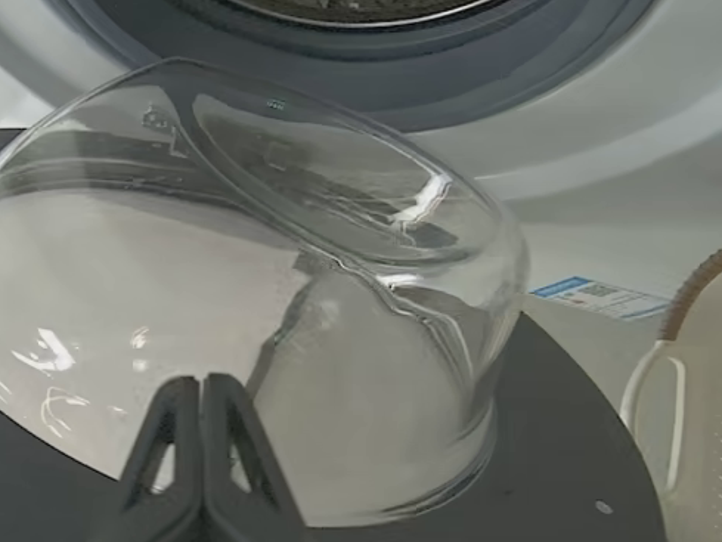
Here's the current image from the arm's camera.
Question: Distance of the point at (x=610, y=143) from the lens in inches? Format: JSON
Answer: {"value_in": 19.6}

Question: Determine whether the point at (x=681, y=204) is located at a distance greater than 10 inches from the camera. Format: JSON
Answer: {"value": true}

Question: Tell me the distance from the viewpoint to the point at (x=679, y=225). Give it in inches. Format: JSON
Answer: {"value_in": 22.4}

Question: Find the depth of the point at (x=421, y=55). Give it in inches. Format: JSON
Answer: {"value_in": 19.7}

